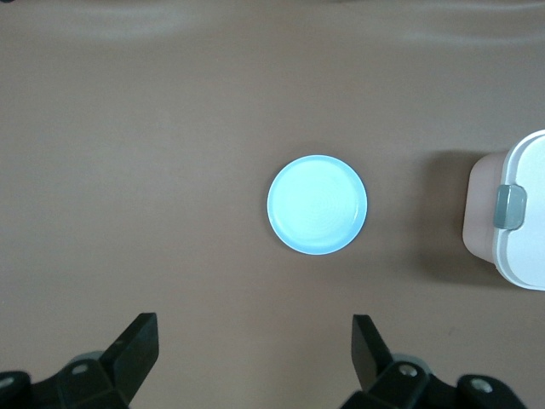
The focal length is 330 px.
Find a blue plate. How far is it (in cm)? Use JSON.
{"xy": [317, 204], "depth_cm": 62.9}
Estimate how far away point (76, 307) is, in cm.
64.4
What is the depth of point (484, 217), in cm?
54.4
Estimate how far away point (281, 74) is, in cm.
62.1
